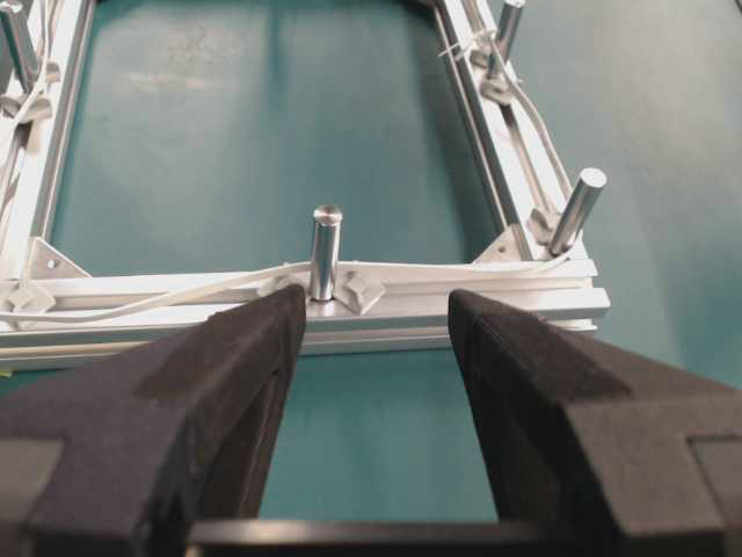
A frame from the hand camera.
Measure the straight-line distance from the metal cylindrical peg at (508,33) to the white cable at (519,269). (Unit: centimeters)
It comes to 16.2 cm.
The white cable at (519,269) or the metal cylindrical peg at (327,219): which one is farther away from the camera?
Looks like the white cable.
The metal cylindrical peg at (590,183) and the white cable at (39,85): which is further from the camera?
The white cable is more distant.
